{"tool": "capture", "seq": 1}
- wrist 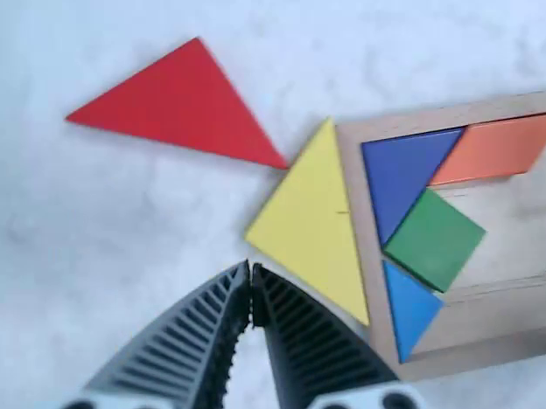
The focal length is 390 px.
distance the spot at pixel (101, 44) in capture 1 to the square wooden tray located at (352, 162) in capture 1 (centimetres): 12.2
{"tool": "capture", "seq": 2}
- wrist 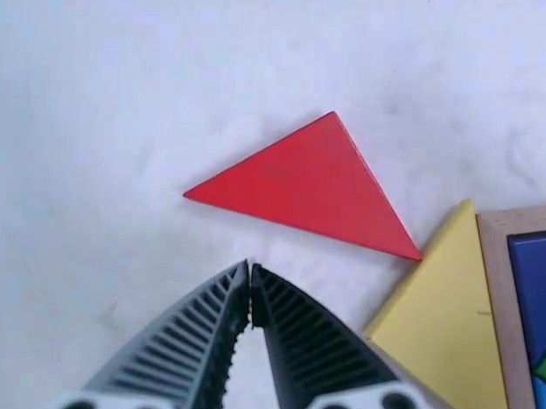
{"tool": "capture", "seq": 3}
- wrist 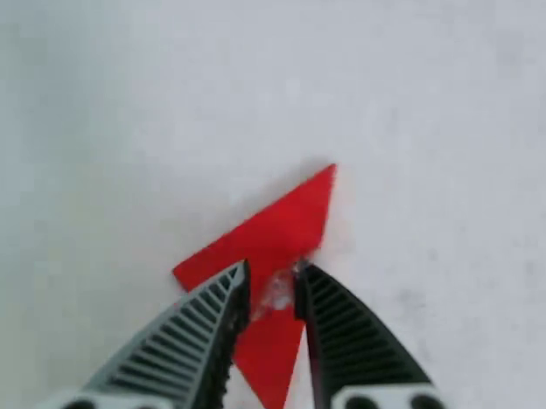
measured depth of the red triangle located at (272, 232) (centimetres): 13.0
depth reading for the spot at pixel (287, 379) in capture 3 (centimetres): 14.0
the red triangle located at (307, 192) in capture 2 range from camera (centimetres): 15.3
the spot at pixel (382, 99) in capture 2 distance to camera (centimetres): 16.6
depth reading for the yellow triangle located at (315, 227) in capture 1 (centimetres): 17.5
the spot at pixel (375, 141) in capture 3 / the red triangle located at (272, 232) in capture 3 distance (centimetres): 4.4
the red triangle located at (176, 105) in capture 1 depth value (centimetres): 16.8
